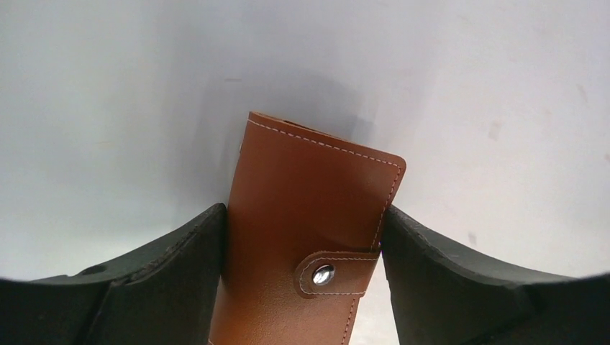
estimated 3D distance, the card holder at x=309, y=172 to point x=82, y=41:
0.10 m.
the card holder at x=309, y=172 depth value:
0.12 m.
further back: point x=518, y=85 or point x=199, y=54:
Point x=518, y=85.
